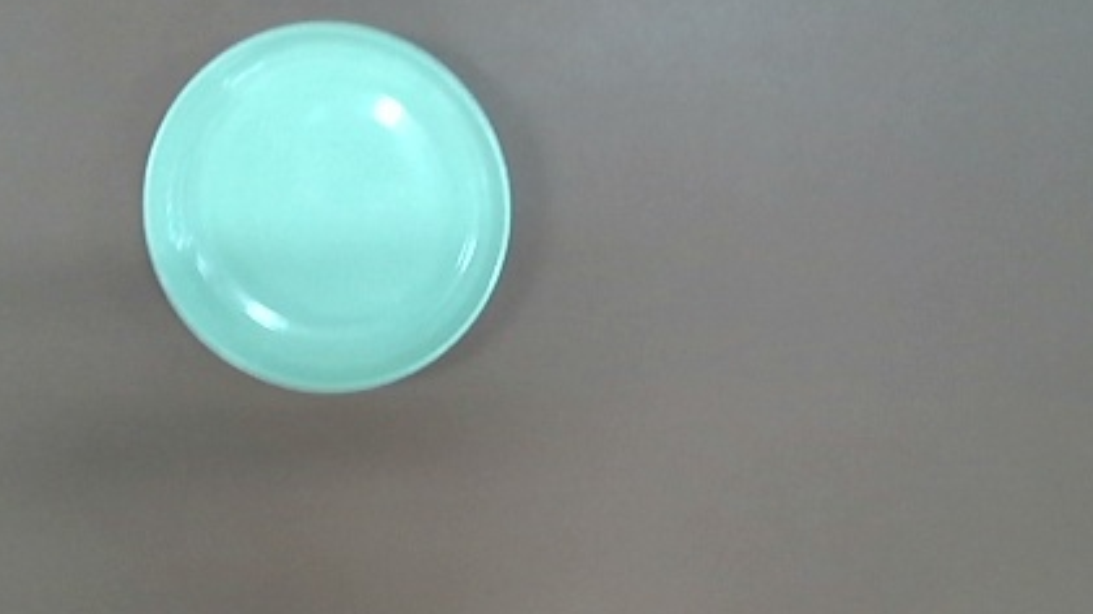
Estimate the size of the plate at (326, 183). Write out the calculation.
True size ≈ 20.0 cm
Edges: (326, 22), (326, 391)
Size in pixels = 391 - 22 = 369 px
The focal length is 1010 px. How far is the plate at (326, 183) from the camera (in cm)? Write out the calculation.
Depth = focal length · true size / size in pixels = 1010 · 20.0 / 369 = 54.7 cm
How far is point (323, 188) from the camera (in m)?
0.564
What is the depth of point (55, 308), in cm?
58.1
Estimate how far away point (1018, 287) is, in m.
0.572
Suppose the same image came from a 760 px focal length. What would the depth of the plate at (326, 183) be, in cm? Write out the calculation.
Depth = focal length · true size / size in pixels = 760 · 20.0 / 369 = 41.2 cm
